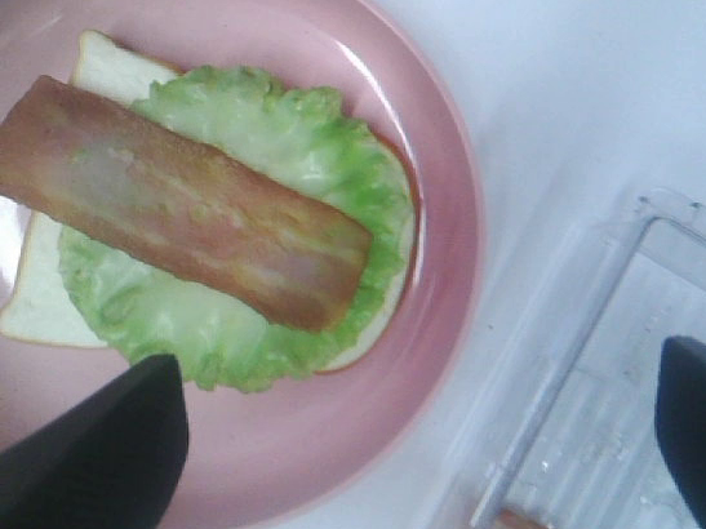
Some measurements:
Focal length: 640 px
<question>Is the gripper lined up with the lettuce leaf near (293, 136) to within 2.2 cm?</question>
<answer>No</answer>
